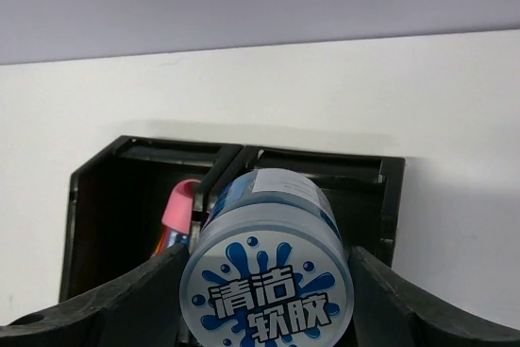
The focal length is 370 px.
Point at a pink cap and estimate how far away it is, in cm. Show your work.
Location: (177, 212)
Edges: (174, 230), (183, 181)
Span in pixels = sqrt((183 - 174)^2 + (230 - 181)^2) = 50 px
Physical span: about 4.1 cm
Distance = focal length * physical span / span in pixels = 370 * 4.1 / 50 = 30.3 cm
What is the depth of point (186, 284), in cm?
12.9
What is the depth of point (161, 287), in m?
0.113
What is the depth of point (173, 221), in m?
0.293
